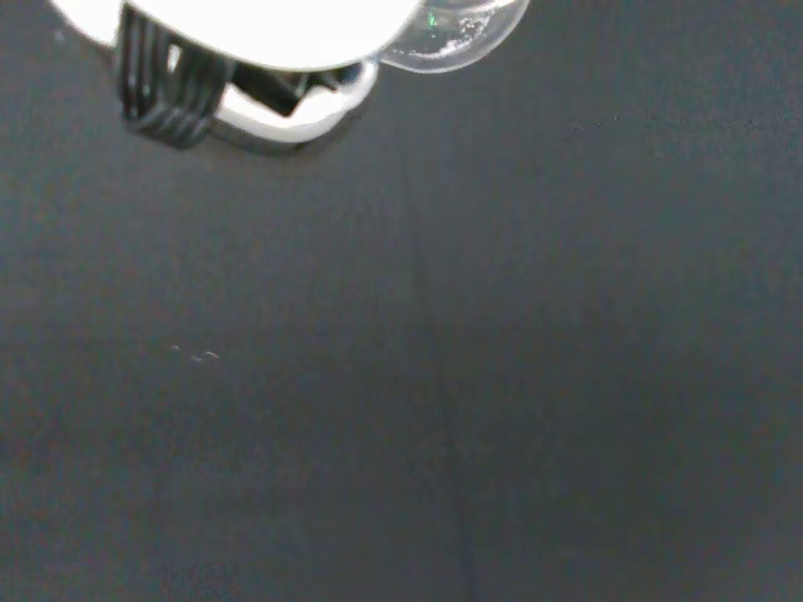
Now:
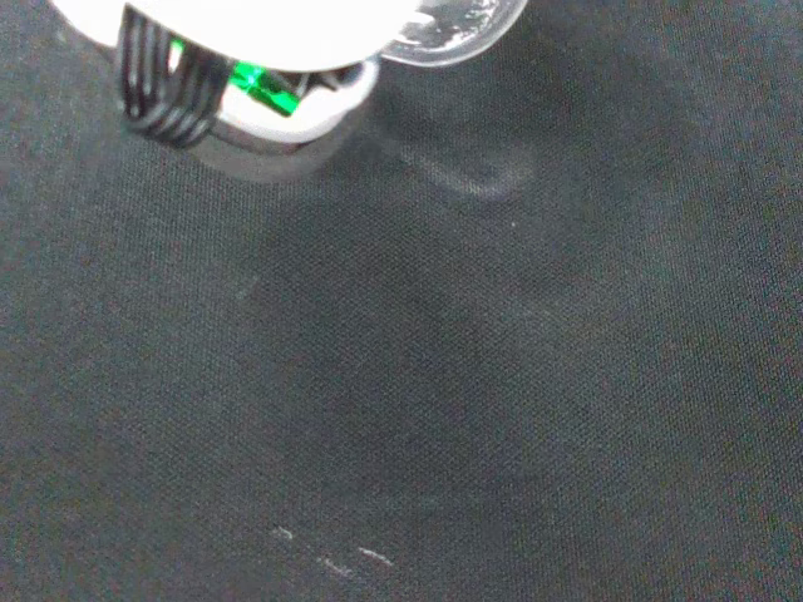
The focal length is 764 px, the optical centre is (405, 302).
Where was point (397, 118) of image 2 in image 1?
[221, 187]
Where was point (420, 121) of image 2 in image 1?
[232, 188]
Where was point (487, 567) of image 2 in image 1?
[260, 358]
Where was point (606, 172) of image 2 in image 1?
[314, 206]
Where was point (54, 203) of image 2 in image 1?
[74, 229]
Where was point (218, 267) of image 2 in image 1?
[146, 252]
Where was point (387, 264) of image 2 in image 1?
[218, 247]
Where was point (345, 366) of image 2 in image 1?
[201, 288]
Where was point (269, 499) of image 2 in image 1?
[172, 337]
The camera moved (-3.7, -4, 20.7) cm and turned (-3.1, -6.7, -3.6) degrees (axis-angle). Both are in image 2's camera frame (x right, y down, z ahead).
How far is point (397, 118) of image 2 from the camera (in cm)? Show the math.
In image 1: (221, 187)
Lens distortion: small
With the camera's turn undone = (221, 187) rotated by (3.1, 6.7, 3.6) degrees = (321, 139)
Disparity in x = 321 - 397 = -76 px
Pixels from centre = 321 - 405 = -84 px
Depth = (focal length * move right - pixels from centre * move ahead) / disparity = (764 * (-3.7) - (-84) * 20.7) / (-76) = (-2826.8 - (-1738.8)) / (-76) = -1088 / (-76) = 14.3 cm
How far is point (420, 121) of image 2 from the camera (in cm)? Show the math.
In image 1: (232, 188)
Lens distortion: small
With the camera's turn undone = (232, 188) rotated by (3.1, 6.7, 3.6) degrees = (331, 140)
Disparity in x = 331 - 420 = -89 px
Pixels from centre = 331 - 405 = -74 px
Depth = (focal length * move right - pixels from centre * move ahead) / disparity = (764 * (-3.7) - (-74) * 20.7) / (-89) = (-2826.8 - (-1531.8)) / (-89) = -1295 / (-89) = 14.6 cm
